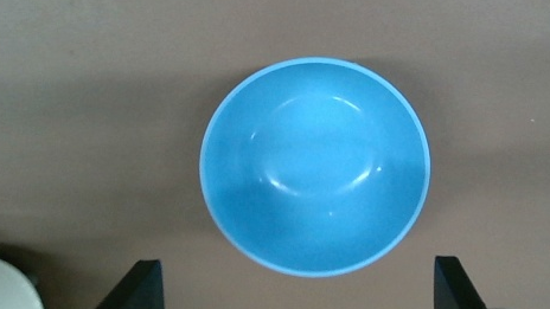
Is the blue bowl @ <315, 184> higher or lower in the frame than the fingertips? Higher.
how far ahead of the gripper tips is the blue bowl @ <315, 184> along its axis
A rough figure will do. 15 cm.
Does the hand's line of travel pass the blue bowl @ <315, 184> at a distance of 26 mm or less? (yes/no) Yes.
